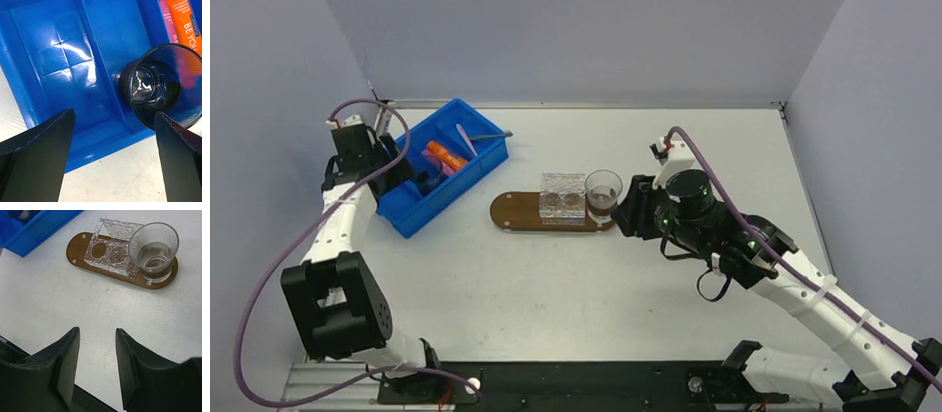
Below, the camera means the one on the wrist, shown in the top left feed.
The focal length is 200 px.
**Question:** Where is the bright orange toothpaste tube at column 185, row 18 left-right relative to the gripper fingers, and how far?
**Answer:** 9.1 centimetres to the right.

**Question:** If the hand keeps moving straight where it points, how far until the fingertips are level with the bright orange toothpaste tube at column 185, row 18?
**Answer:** About 16.9 centimetres.

